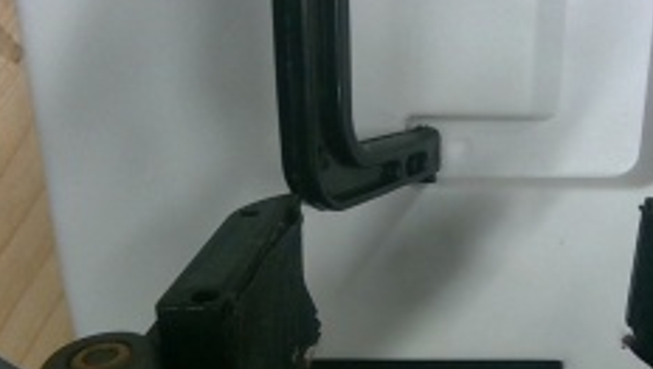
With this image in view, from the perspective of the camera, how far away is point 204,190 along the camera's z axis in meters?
0.152

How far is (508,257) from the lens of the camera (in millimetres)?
143

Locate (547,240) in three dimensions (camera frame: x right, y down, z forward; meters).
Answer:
(0.053, 0.013, 0.141)

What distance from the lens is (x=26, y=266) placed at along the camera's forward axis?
18.6 cm

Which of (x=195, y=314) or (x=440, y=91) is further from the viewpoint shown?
(x=440, y=91)

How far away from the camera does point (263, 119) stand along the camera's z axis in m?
0.147

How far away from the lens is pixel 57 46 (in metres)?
0.150

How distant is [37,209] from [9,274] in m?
0.022

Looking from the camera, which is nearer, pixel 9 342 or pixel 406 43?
pixel 406 43

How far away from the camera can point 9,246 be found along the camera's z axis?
18.5 cm

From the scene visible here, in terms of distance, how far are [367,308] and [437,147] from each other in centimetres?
4.4

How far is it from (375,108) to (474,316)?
0.056 metres

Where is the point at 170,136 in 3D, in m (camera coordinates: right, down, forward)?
(-0.036, -0.011, 0.151)

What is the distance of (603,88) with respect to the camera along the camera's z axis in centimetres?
13.3

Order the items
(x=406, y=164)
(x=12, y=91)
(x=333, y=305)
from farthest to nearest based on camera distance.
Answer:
(x=12, y=91) > (x=333, y=305) > (x=406, y=164)

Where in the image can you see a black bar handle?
[313, 54]

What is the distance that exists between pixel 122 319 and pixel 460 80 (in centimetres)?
10.3

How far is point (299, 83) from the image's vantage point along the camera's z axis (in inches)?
3.17
